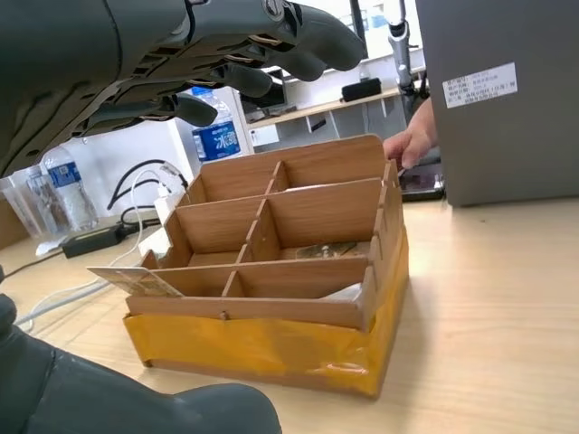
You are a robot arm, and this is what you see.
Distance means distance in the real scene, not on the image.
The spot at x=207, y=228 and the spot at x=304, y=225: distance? 93 mm
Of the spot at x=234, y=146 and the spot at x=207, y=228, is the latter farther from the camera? no
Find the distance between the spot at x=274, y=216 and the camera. 342 mm
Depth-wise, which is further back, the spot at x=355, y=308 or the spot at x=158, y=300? the spot at x=158, y=300
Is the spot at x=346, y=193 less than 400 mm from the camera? yes
